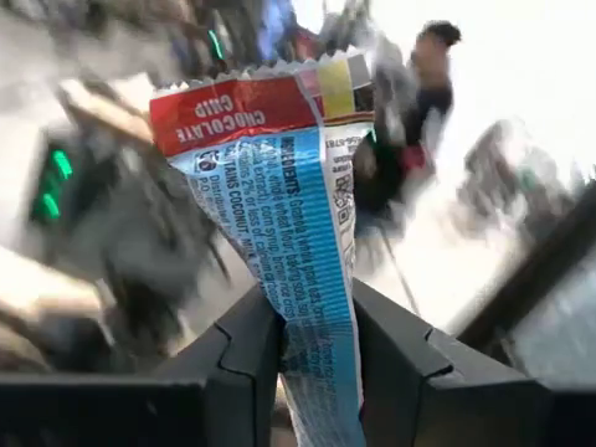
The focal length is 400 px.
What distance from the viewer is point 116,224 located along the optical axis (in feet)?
5.942

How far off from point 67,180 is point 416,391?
1.876 meters

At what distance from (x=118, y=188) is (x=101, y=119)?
0.495m

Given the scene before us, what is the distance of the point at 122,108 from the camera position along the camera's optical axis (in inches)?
60.22

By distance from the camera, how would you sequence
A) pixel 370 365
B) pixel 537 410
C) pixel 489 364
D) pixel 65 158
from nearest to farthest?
1. pixel 537 410
2. pixel 489 364
3. pixel 370 365
4. pixel 65 158

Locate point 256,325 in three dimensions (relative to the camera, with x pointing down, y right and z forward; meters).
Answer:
(0.019, -0.008, 0.074)

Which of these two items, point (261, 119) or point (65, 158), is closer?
point (261, 119)

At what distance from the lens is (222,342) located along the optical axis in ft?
0.221

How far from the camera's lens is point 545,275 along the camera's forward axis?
0.449m

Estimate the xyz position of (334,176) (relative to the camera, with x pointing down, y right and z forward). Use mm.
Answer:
(-9, 7, 75)

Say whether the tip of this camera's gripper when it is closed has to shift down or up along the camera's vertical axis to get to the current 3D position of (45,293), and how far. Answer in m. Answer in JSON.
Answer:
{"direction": "down", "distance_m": 0.090}

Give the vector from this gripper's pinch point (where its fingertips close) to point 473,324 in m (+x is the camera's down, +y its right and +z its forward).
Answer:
(0.105, 0.211, 0.393)

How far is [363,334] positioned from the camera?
86 millimetres

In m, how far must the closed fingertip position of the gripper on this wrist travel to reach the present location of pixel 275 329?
0.032

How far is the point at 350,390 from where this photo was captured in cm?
9.0

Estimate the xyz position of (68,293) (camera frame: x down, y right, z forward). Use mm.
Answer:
(113, -371, 629)

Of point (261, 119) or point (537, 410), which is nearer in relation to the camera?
point (537, 410)

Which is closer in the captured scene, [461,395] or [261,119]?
[461,395]

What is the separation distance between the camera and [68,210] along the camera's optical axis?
168.6 centimetres

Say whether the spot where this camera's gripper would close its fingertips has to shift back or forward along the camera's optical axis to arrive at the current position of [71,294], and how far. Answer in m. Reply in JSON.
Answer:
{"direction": "forward", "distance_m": 0.520}

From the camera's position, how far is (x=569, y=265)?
439mm

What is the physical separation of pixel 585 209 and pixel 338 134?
44.1 cm

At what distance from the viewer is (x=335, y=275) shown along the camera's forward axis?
0.259ft

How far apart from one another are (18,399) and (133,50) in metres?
5.159

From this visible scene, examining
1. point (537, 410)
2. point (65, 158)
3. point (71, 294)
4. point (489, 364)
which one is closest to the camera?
point (537, 410)

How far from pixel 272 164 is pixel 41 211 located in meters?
1.991

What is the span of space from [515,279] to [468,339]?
0.098m
